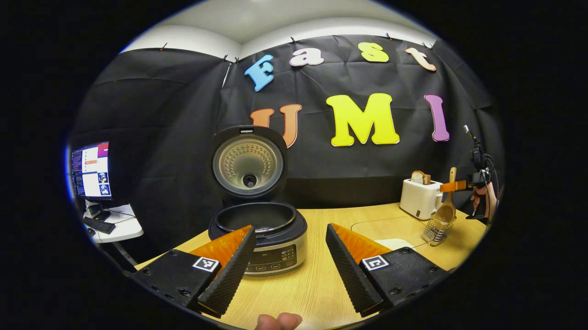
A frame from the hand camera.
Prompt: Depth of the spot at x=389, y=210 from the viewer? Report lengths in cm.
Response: 53.9 centimeters

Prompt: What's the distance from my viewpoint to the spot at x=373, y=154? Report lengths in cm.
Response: 59.4 centimeters

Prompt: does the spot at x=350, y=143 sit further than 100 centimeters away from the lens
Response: no

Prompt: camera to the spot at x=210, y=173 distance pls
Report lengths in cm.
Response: 37.0 centimeters

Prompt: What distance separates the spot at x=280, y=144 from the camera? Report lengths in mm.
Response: 388 millimeters

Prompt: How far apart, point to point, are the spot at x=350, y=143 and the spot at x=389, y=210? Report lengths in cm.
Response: 40.3 centimeters

